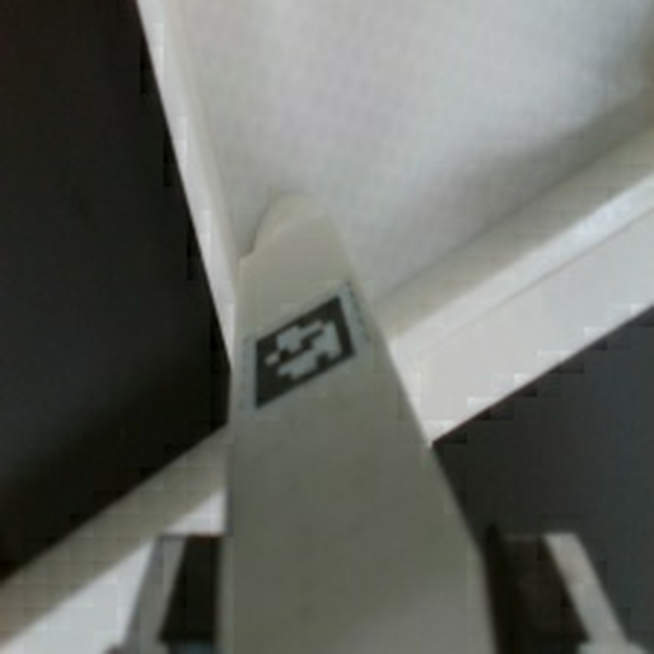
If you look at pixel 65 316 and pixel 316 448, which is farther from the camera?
pixel 65 316

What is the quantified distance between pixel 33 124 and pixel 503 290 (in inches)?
6.62

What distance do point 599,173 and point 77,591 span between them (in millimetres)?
214

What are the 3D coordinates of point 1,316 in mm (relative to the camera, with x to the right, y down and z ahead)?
(-123, -1, 172)

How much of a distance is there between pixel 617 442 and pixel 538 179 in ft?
0.29

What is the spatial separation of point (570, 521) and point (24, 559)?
0.24 meters

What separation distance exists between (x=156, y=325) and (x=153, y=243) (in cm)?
1.8

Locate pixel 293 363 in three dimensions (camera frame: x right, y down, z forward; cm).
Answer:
(-0.8, 0.5, 10.2)

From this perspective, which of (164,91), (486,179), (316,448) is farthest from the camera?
(486,179)

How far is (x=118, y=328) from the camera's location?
0.18 metres

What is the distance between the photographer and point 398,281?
0.19 m

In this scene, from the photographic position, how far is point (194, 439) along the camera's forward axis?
19.1cm

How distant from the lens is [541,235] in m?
0.17

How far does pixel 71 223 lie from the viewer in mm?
169

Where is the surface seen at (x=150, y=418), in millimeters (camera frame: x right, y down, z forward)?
(-73, 22, 187)

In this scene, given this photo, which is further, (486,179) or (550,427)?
(550,427)

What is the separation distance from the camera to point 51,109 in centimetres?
16.1

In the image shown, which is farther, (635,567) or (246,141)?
(635,567)

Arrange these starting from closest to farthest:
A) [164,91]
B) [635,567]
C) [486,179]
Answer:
[164,91] → [486,179] → [635,567]

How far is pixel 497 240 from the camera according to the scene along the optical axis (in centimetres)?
17.7

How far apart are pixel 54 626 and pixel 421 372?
0.14 meters

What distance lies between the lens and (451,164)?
180mm

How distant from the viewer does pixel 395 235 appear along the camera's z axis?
18.2 cm
